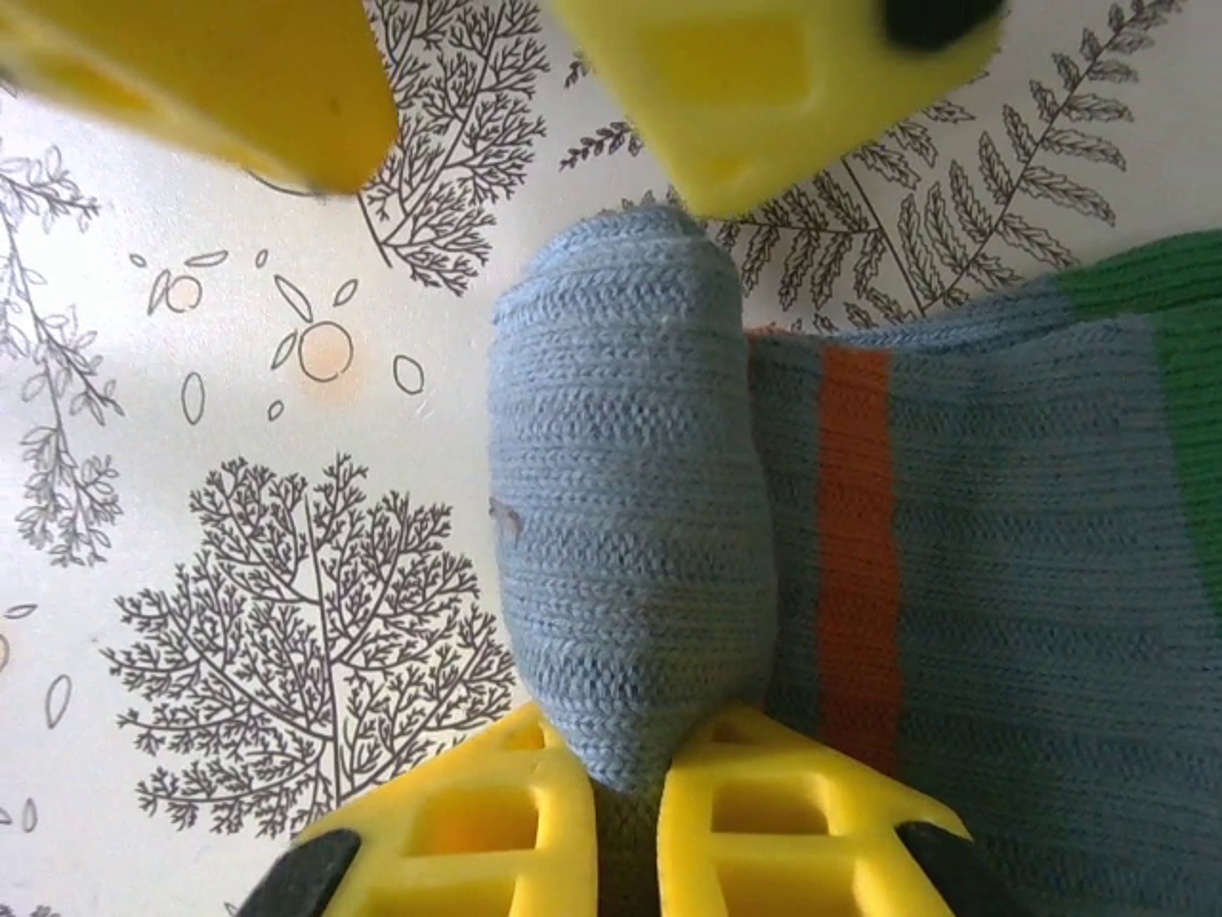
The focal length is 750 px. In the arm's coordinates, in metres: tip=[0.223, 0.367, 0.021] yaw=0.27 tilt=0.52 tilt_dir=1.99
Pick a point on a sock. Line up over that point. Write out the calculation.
Sock: at (898, 480)
Going straight down, the gripper lands at: (626, 742)
Offset right in the picture: about 0.036 m
Offset up in the picture: about 0.033 m
Picture right, in the arm's axes = (cos(yaw), sin(yaw)) = (cos(0.27), sin(0.27)) = (0.964, 0.267)
Picture up, in the arm's axes = (-sin(yaw), cos(yaw)) = (-0.267, 0.964)
Move = offset right * picture right + offset up * picture up = 0.036 * (0.964, 0.267) + 0.033 * (-0.267, 0.964) = (0.026, 0.041) m
New position = tip + move = (0.223, 0.367) + (0.026, 0.041) = (0.249, 0.408) m
Distance to move = sqrt(0.026^2 + 0.041^2) = 0.049 m
Lined up to begin with (within 0.02 m)? 0.049 >= 0.02, so no
